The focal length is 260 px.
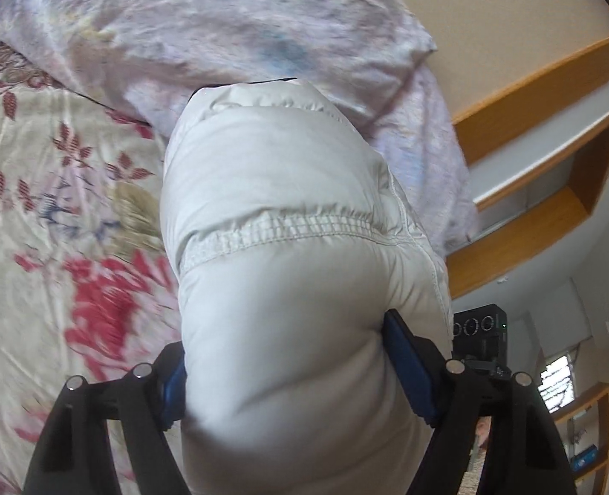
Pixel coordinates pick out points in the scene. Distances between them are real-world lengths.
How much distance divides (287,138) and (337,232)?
0.046 m

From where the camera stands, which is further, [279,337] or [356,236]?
[356,236]

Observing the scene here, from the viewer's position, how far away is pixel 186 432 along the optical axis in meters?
0.067

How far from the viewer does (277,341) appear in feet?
0.248

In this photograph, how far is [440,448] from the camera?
42mm

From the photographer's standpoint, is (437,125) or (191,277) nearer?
(191,277)

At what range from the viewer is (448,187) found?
1.402ft

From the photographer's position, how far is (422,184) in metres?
0.383

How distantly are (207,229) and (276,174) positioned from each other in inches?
1.29

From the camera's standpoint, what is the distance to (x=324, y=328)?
8.3 cm

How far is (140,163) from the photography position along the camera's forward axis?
0.181 m

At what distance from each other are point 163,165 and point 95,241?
0.334ft

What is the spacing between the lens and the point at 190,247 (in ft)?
0.282

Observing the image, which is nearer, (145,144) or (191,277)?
(191,277)

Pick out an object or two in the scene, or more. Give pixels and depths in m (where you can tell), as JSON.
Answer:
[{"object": "folded off-white puffer jacket", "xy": [292, 279], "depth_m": 0.084}, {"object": "floral bedspread", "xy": [45, 227]}]

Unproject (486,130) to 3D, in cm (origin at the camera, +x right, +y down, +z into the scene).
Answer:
(43.6, -27.9, 46.7)

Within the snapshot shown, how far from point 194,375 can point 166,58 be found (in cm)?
23.0

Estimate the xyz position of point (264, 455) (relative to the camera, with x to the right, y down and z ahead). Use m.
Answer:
(-0.012, 0.065, 0.062)
